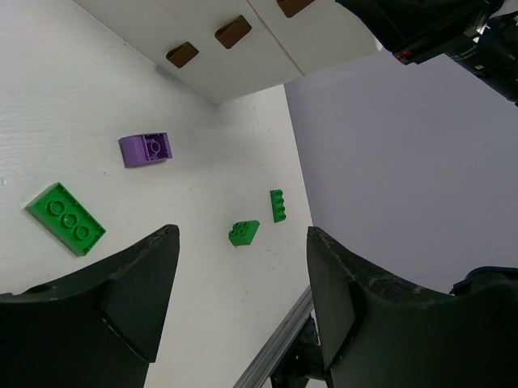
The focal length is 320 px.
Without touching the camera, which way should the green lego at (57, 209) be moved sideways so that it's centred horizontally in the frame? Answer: right
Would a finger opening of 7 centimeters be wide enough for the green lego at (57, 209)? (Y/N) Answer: Y
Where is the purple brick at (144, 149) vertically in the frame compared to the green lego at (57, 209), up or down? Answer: up
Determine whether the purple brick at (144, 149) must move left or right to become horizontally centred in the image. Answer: right
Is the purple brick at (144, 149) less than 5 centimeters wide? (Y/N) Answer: Y
